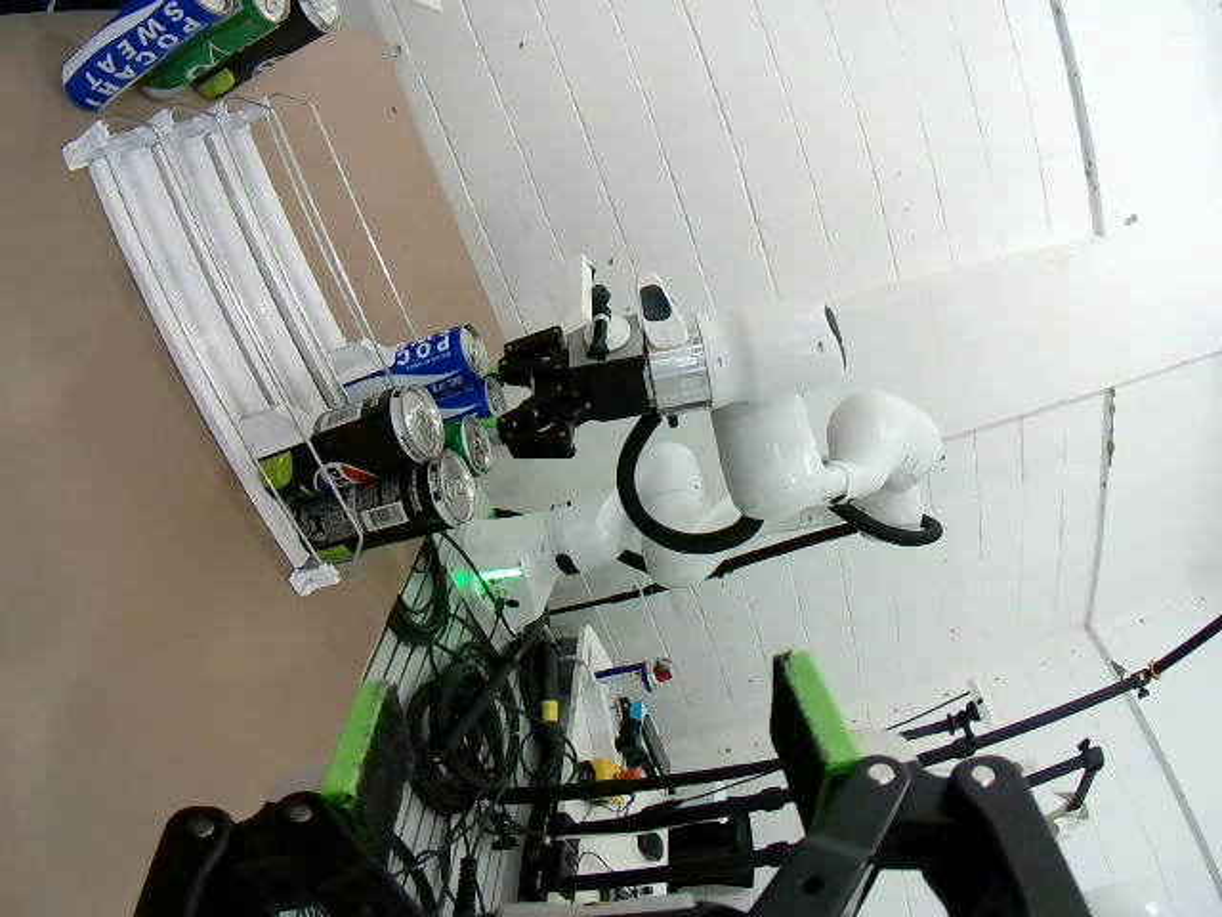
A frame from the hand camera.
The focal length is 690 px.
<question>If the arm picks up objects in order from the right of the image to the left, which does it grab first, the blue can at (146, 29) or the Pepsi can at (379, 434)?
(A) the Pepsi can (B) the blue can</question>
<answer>A</answer>
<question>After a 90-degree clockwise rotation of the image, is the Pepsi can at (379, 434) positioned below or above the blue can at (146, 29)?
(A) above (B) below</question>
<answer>B</answer>
